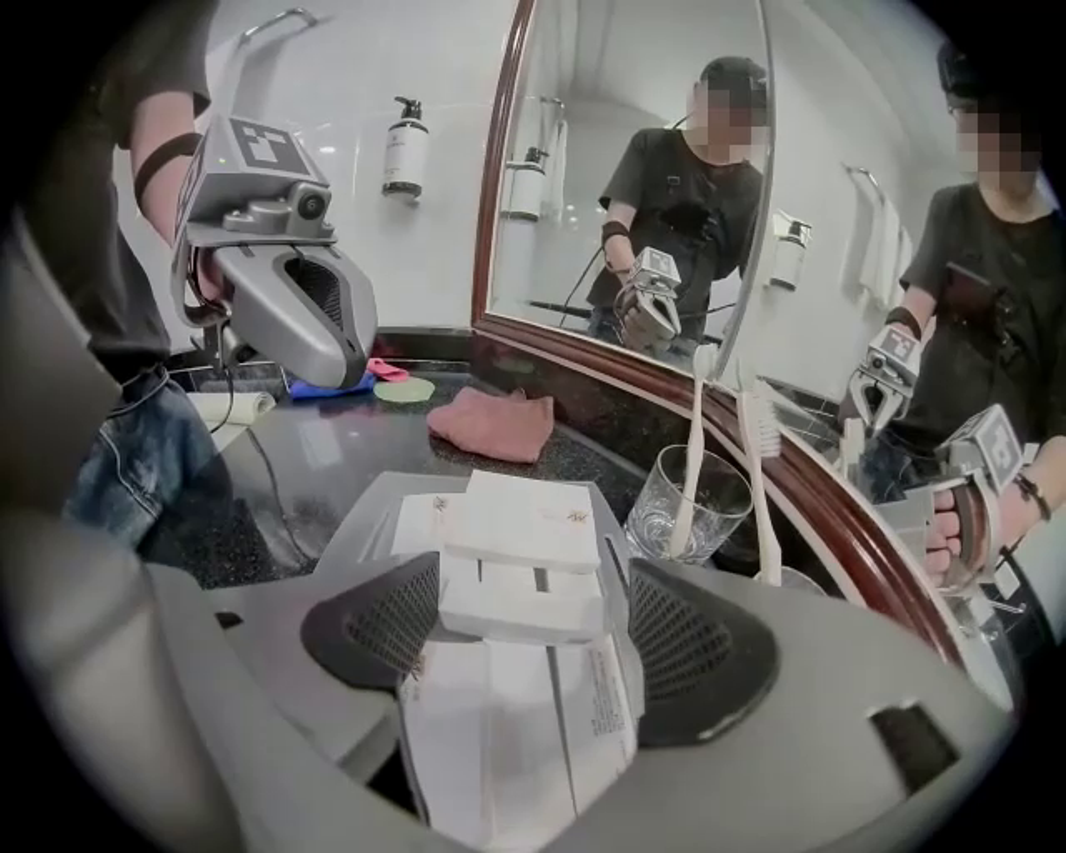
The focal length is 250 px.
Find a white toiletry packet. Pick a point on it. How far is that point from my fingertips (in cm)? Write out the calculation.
Where the fingertips would meet: at (520, 548), depth ≈ 10.7 cm
White toiletry packet: at (508, 520), depth ≈ 14.7 cm
Ahead = object depth - fingertip depth = 14.7 - 10.7 = 4.0 cm
Right of the fingertips ≈ -1.0 cm
Down from the fingertips ≈ 0.2 cm
Total distance = sqrt(ahead^2 + right^2 + down^2) = sqrt(4.0^2 + (-1.0)^2 + 0.2^2) = 4.1 cm
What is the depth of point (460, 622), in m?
0.10
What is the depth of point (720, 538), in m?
0.14
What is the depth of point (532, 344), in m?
0.35
